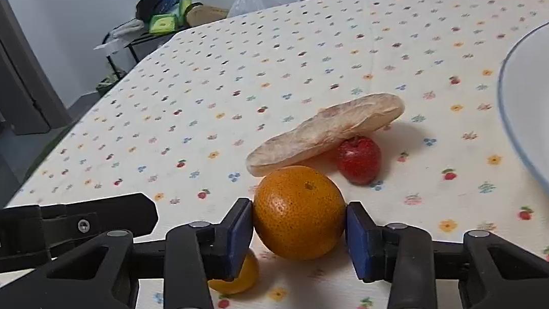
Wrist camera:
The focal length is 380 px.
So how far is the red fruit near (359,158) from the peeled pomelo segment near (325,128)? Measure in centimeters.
About 2.5 centimeters
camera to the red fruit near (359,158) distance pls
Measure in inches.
About 7.3 inches
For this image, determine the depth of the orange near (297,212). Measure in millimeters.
About 127 millimeters
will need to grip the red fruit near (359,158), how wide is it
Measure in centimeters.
About 2.3 centimeters
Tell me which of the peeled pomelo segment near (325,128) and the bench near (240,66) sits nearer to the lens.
The peeled pomelo segment
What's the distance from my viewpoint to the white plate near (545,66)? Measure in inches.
About 7.1 inches
